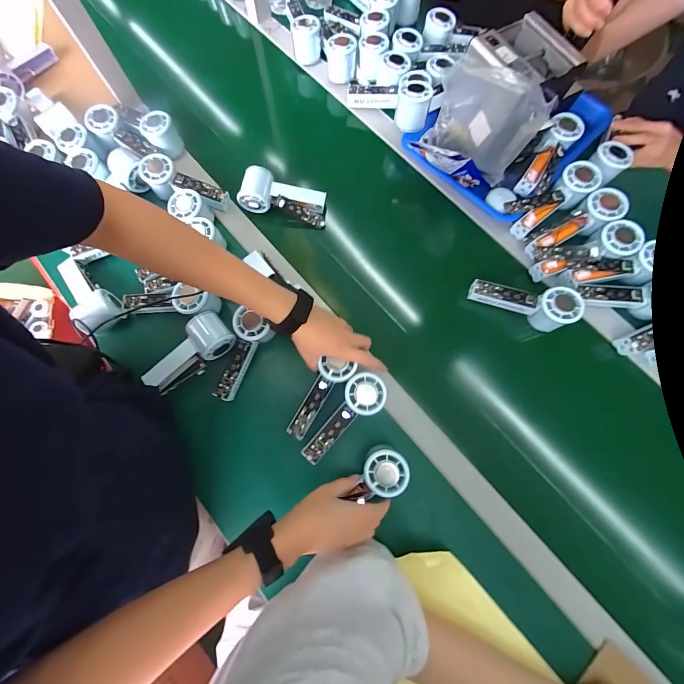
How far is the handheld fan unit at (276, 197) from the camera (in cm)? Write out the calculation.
Opposite edges: (240, 184), (326, 215)
Physical size ≈ 16.1 cm
Apparent size = √((326 - 240)² + (215 - 184)²) = 91 px
Focal length ≈ 330 px
Distance from the camera = focal length · physical size / apparent size = 330 · 16.1 / 91 = 58.4 cm
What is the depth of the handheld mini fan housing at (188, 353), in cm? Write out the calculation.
Opposite edges: (146, 385), (222, 321)
Physical size ≈ 15.7 cm
Apparent size = √((222 - 146)² + (385 - 321)²) = 99 px
Distance from the camera = focal length · physical size / apparent size = 330 · 15.7 / 99 = 52.3 cm
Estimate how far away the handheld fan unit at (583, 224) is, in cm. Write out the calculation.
Opposite edges: (525, 248), (627, 197)
Physical size ≈ 18.7 cm
Apparent size = √((627 - 525)² + (248 - 197)²) = 114 px
Distance from the camera = focal length · physical size / apparent size = 330 · 18.7 / 114 = 54.1 cm
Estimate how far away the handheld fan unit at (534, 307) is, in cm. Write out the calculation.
Opposite edges: (467, 298), (585, 309)
Physical size ≈ 18.6 cm
Apparent size = √((585 - 467)² + (309 - 298)²) = 119 px
Distance from the camera = focal length · physical size / apparent size = 330 · 18.6 / 119 = 51.6 cm
